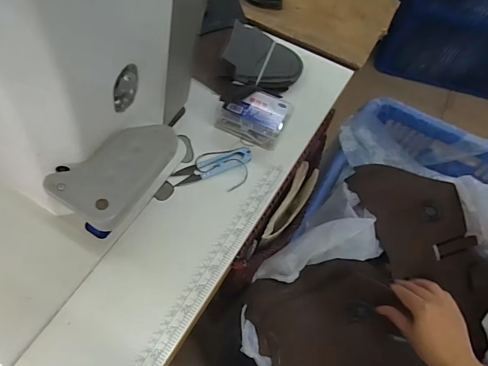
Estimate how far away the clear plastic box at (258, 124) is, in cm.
44.1
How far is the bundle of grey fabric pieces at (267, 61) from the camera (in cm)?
47.7
